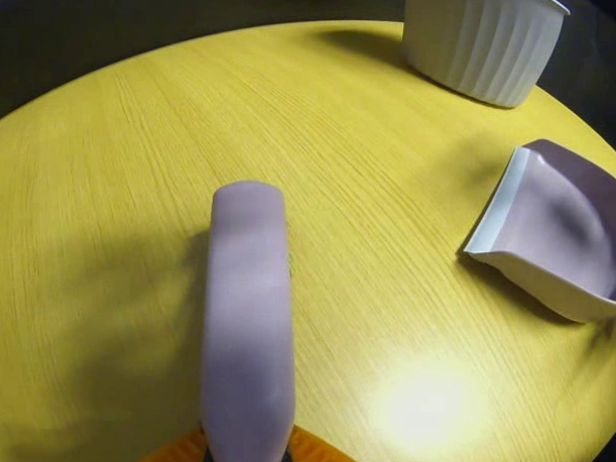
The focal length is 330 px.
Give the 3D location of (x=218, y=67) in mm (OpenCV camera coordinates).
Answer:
(-92, -226, 329)

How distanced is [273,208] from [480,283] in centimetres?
15.5

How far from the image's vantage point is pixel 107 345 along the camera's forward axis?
0.486ft

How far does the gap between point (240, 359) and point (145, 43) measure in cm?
45.4

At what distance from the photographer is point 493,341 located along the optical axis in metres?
0.178

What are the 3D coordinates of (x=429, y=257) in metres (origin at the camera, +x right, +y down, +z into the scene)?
(0.083, 0.017, 0.207)

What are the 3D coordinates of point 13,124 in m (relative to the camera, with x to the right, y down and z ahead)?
(-0.359, -0.184, 0.265)

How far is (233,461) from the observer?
0.082m

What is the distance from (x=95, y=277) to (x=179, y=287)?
0.060m

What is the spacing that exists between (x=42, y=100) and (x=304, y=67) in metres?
0.344

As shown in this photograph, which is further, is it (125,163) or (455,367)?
(125,163)

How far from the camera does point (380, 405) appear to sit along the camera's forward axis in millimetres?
150

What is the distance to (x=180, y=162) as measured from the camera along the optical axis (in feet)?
0.761

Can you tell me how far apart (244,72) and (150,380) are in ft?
1.151

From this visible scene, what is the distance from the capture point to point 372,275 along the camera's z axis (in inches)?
7.64

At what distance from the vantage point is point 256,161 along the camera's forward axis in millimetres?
238

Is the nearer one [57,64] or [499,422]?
[499,422]

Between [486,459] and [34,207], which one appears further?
[34,207]

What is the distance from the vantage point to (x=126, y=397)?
0.133 meters

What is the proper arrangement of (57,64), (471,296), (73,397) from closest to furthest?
(73,397) → (471,296) → (57,64)

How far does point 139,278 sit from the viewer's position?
0.175 m

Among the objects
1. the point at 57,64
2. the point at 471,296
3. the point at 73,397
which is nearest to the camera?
the point at 73,397

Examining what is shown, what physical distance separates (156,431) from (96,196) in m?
0.195
